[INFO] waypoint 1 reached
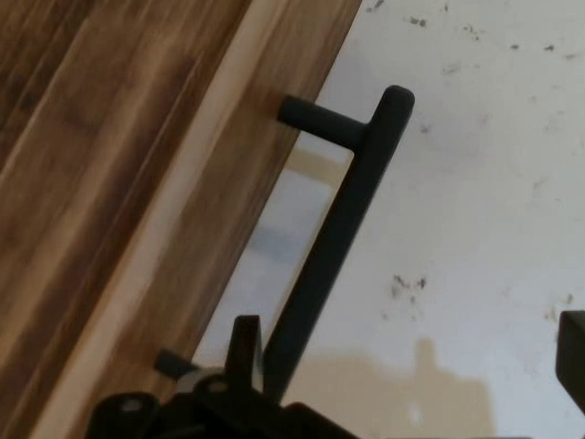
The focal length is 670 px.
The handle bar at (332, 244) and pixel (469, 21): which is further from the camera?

Pixel (469, 21).

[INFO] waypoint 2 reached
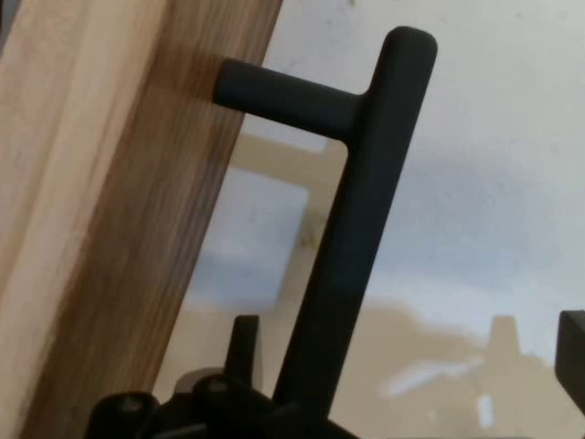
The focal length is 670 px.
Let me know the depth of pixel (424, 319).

Approximately 23.7 cm.

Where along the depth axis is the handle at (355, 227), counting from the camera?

Approximately 16.7 cm.

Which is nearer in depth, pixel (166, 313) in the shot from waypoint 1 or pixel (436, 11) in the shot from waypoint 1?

Pixel (166, 313) in the shot from waypoint 1.

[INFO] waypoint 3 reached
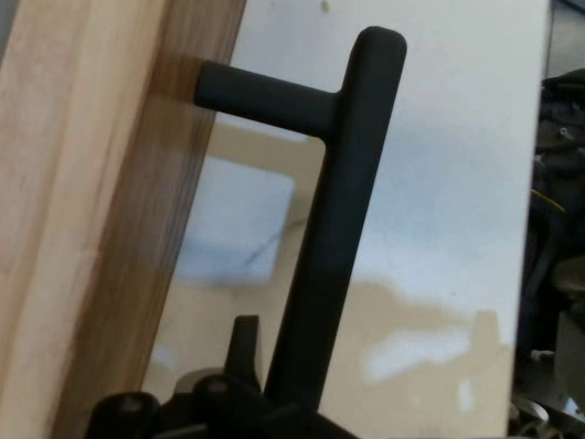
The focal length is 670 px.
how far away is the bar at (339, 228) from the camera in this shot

Approximately 17.0 cm.

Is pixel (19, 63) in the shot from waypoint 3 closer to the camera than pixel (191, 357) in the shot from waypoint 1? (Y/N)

Y.

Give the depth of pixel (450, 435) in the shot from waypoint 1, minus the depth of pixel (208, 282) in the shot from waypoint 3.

7.8 cm.

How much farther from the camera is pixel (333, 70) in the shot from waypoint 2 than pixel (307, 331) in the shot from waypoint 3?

8.4 cm.

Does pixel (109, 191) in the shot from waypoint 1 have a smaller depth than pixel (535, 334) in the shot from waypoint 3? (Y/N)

Y.

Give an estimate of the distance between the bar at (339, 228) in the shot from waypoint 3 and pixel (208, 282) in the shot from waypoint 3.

Approximately 9.4 cm.

